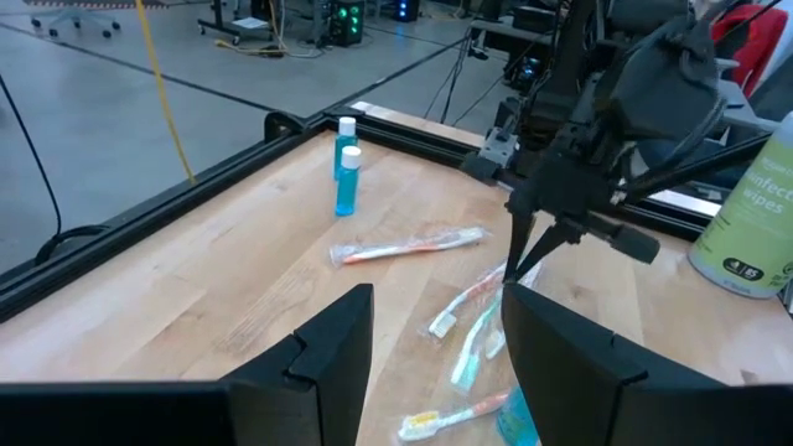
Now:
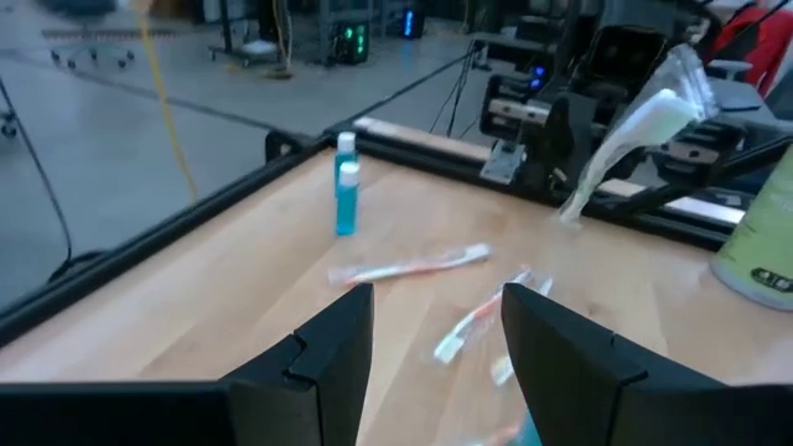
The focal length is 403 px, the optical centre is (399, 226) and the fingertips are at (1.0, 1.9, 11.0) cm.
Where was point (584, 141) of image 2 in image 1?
[576, 135]
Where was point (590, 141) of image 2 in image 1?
[582, 135]
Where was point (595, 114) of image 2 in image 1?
[592, 111]
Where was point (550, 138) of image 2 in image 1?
[547, 132]
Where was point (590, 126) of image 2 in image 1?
[585, 121]
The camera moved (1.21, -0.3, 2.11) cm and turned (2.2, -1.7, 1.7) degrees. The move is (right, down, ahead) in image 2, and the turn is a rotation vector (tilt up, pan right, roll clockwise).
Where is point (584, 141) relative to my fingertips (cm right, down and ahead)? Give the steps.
Match in image 1: (576, 135)
Lens distortion: small
With the camera's turn undone = (576, 135) rotated by (-2.2, 1.7, -1.7) degrees = (586, 145)
Shift in y = 145 - 141 = 4 px, too small to triangulate
Depth by eye ≈ 29.3 cm
Right of the camera = (x - centre x) · depth / focal length = (584 - 399) · 29.3 / 403 = 13.5 cm
Down from the camera = (y - centre y) · depth / focal length = (141 - 226) · 29.3 / 403 = -6.2 cm
Offset = (right, down, depth) - fingertips = (13.5, -6.2, 29.3) - (1.0, 1.9, 11.0) = (12.5, -8.1, 18.3) cm
Between the fingers? no
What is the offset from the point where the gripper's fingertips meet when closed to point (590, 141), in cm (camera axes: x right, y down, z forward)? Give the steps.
Match in image 1: (582, 135)
Lens distortion: small
With the camera's turn undone = (582, 135) rotated by (-2.2, 1.7, -1.7) degrees = (592, 144)
Shift in y = 144 - 141 = 3 px, too small to triangulate
Depth by eye ≈ 29.4 cm
Right of the camera = (x - centre x) · depth / focal length = (590 - 399) · 29.4 / 403 = 13.9 cm
Down from the camera = (y - centre y) · depth / focal length = (141 - 226) · 29.4 / 403 = -6.2 cm
Offset = (right, down, depth) - fingertips = (13.9, -6.2, 29.4) - (1.0, 1.9, 11.0) = (12.9, -8.1, 18.4) cm
Between the fingers? no
